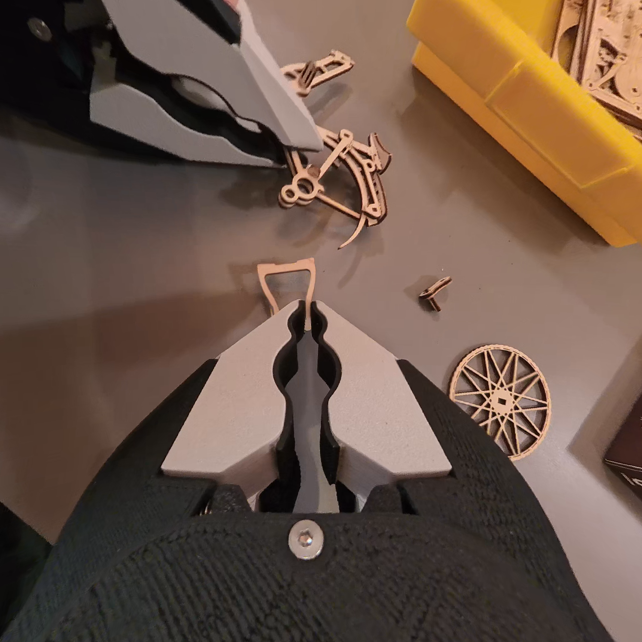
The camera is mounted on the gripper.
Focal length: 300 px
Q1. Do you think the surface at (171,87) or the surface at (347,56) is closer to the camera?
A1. surface at (171,87)

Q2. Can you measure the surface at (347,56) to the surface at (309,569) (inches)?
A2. 10.2

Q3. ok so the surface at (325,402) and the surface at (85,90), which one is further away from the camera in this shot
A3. surface at (85,90)

